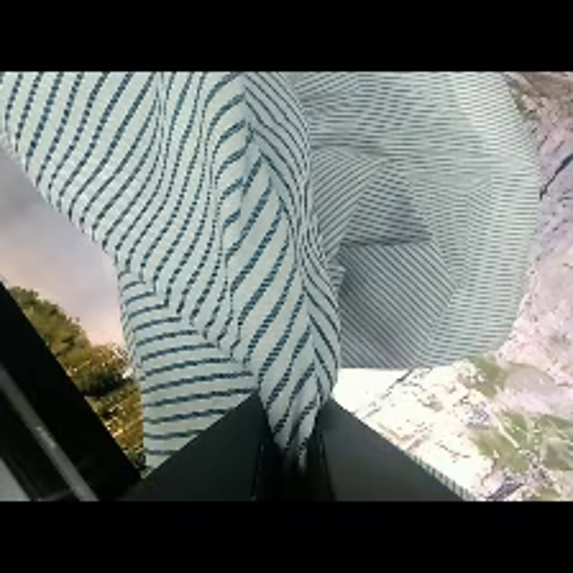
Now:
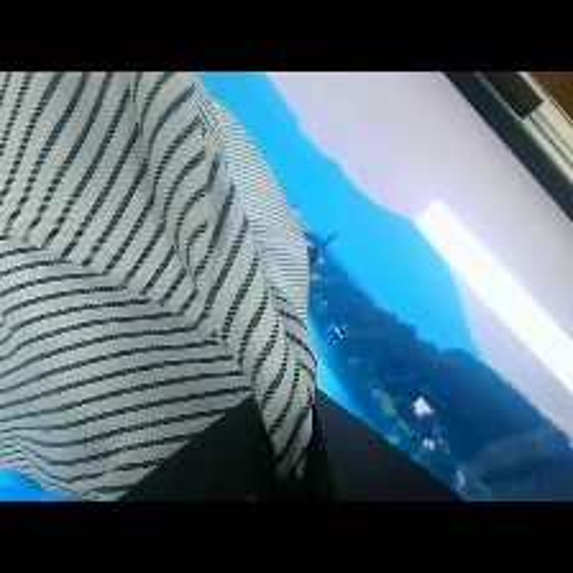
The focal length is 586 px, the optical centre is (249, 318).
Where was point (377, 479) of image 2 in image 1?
on the gripper
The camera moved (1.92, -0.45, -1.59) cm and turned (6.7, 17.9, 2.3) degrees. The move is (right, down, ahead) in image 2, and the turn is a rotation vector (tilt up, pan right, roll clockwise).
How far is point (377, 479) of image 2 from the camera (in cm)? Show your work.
Same point in image 1: it moves with the camera, so can't triangulate
Depth ≈ 11.0 cm
